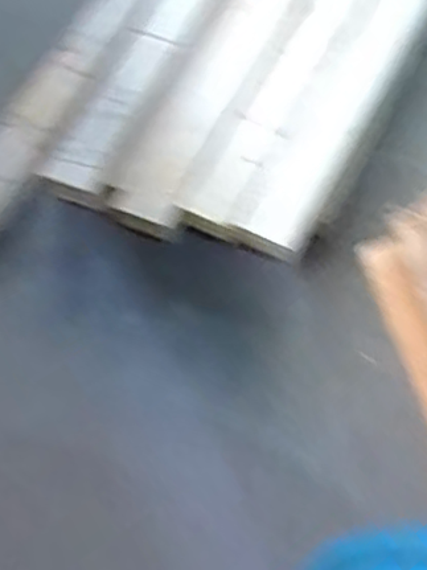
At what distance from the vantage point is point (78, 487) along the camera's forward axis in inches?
34.59

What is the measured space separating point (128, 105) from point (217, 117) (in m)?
0.125

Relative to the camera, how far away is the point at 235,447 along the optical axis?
2.891 feet

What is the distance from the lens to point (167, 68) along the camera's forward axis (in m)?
1.021

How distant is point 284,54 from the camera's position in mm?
1028

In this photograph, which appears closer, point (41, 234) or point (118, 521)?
point (118, 521)

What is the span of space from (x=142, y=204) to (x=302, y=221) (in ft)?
0.648

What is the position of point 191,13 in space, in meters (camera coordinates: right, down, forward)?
(-0.035, -0.409, 1.101)

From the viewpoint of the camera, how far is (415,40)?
1034mm

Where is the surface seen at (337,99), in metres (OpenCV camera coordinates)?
(0.167, -0.249, 0.982)

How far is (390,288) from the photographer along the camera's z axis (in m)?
0.732

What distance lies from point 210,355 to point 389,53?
48.7 cm

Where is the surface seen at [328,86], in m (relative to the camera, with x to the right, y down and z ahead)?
(0.158, -0.272, 1.000)

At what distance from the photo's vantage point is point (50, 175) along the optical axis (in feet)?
3.182

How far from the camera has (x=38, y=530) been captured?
33.74 inches

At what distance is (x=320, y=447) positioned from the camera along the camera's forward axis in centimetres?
86.0

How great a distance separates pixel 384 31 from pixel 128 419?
632mm

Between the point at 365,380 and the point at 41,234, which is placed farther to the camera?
the point at 41,234

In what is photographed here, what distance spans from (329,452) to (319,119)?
1.385ft

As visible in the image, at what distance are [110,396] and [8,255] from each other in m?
0.230

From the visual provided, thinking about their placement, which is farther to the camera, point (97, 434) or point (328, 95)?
point (328, 95)
